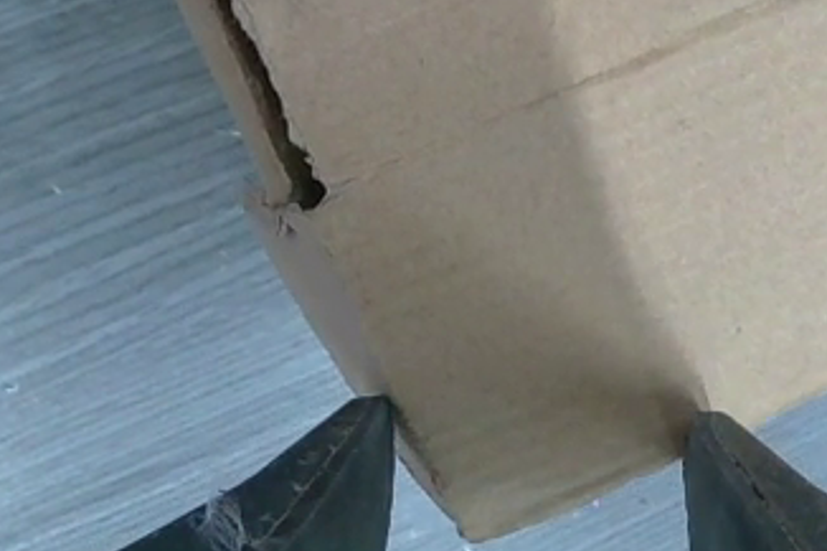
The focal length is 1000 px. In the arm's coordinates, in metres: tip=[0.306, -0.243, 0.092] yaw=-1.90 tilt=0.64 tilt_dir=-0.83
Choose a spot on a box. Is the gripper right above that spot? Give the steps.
Box: at (686, 46)
Where the gripper would land: (529, 411)
Gap right in the image ~ 0.018 m
Gap up in the image ~ 0.054 m
Image right, in the arm's axes = (cos(yaw), sin(yaw)) = (cos(-1.90), sin(-1.90)) = (-0.323, -0.946)
Image up, in the arm's axes = (-sin(yaw), cos(yaw)) = (0.946, -0.323)
Move = gap right * image right + gap up * image up = 0.018 * (-0.323, -0.946) + 0.054 * (0.946, -0.323) = (0.045, -0.034) m
Goal = tip + move = (0.306, -0.243) + (0.045, -0.034) = (0.351, -0.277) m
Length of the move = sqrt(0.045**2 + (-0.034)**2) = 0.056 m
Lined up (within 0.02 m)? 0.056 >= 0.02, so no
